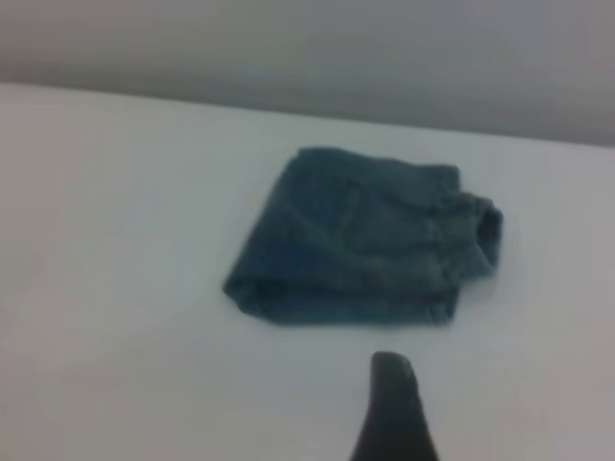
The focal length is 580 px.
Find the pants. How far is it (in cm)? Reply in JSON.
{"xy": [366, 240], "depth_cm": 64.4}
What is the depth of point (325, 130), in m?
0.832
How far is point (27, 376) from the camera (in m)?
0.573
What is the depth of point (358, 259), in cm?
62.9
